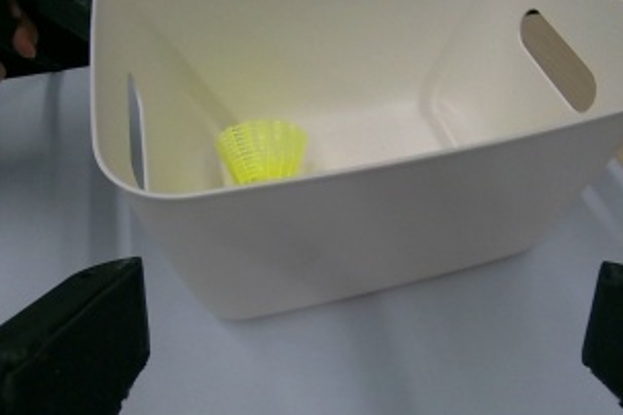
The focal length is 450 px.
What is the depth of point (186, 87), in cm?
31.5
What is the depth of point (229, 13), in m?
0.294
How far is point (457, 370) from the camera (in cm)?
27.4
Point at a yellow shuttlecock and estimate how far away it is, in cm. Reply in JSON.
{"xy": [262, 144], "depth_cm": 31.7}
